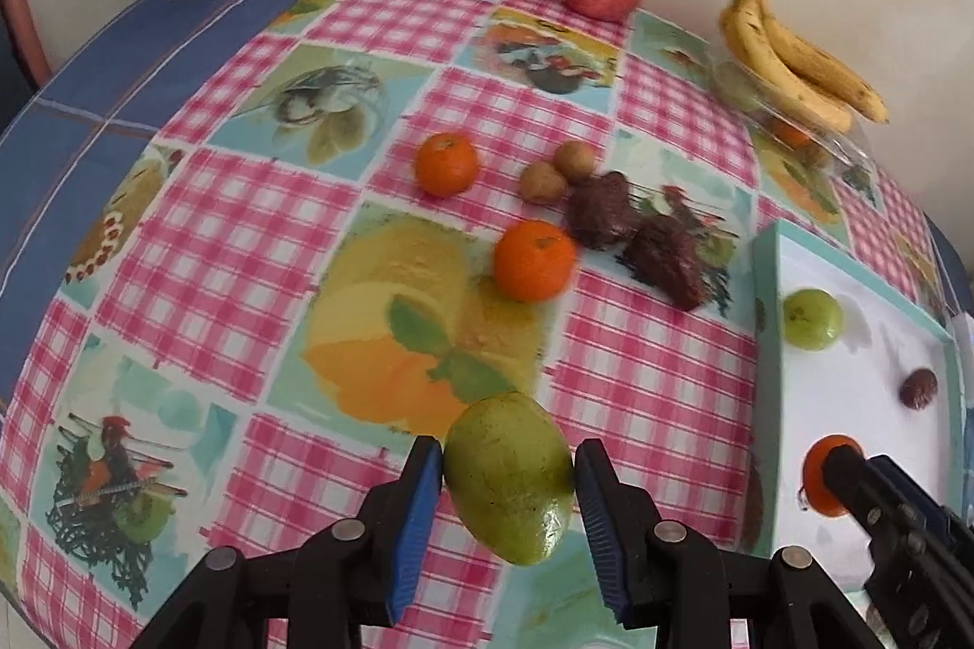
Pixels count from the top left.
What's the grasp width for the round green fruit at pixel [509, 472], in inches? 1.4
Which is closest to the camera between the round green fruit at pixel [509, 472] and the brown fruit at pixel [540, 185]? round green fruit
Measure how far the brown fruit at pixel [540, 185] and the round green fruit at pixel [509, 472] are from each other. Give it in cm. 15.6
